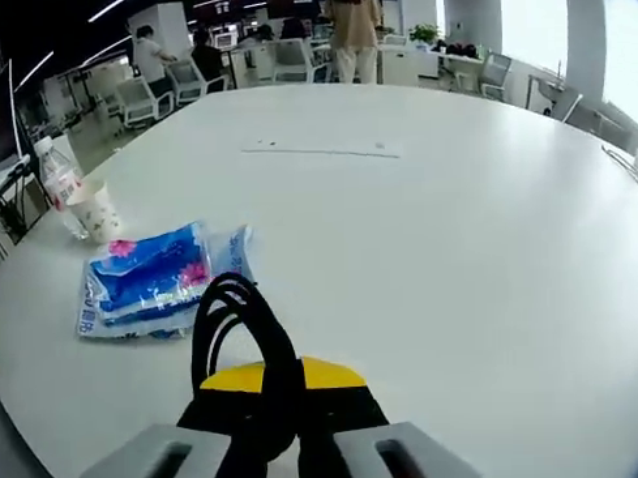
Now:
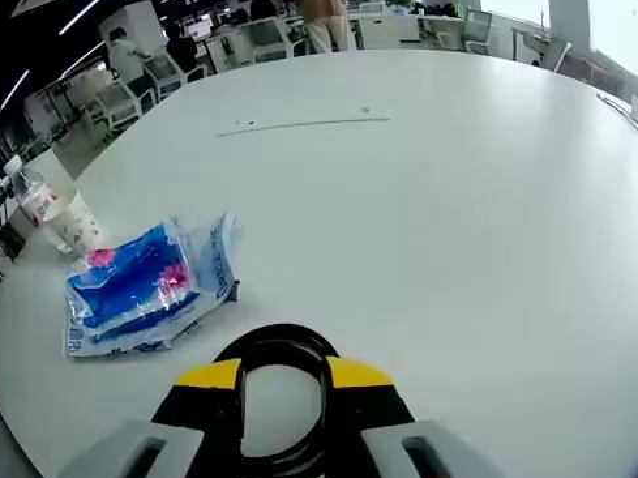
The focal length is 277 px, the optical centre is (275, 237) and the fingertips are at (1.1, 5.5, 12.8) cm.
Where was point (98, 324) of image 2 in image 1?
[114, 309]
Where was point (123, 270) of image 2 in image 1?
[148, 263]
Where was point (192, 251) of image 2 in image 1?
[211, 253]
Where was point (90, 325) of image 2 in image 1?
[106, 309]
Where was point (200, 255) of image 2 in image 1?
[218, 257]
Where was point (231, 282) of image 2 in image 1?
[251, 283]
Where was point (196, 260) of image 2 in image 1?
[214, 261]
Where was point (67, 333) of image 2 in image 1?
[79, 314]
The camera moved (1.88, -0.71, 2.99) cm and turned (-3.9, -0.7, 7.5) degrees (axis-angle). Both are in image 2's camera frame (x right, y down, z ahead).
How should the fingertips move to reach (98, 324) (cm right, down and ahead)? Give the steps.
Same point in image 1: (114, 309)
Lens distortion: too large to triangulate
Depth ≈ 21.1 cm
Right of the camera ≈ -16.5 cm
Down from the camera ≈ 8.2 cm
Offset = (right, down, depth) - fingertips = (-16.5, 8.2, 21.1) - (1.1, 5.5, 12.8) = (-17.6, 2.7, 8.3) cm
If I closed now, would that point be between the fingertips? no
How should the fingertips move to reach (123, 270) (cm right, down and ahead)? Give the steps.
Same point in image 1: (148, 263)
Lens distortion: too large to triangulate
Depth ≈ 22.0 cm
Right of the camera ≈ -13.6 cm
Down from the camera ≈ 3.0 cm
Offset = (right, down, depth) - fingertips = (-13.6, 3.0, 22.0) - (1.1, 5.5, 12.8) = (-14.7, -2.5, 9.2) cm
If I closed now, would that point be between the fingertips? no
